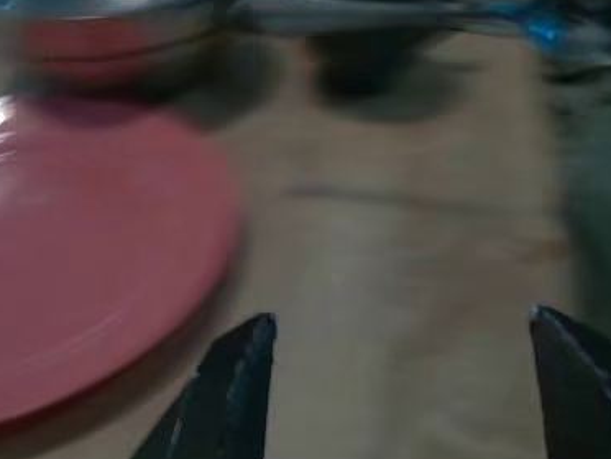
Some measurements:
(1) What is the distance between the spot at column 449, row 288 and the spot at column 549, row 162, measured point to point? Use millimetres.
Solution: Around 117 millimetres, point to point.
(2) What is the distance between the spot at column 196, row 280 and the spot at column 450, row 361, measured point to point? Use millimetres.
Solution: Around 109 millimetres, point to point.
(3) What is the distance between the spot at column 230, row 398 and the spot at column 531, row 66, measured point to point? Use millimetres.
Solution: Around 411 millimetres, point to point.
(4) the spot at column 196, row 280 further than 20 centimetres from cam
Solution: yes
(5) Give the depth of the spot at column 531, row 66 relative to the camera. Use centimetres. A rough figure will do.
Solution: The camera is 44 centimetres from the spot at column 531, row 66.
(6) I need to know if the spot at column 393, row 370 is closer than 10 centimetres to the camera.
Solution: no
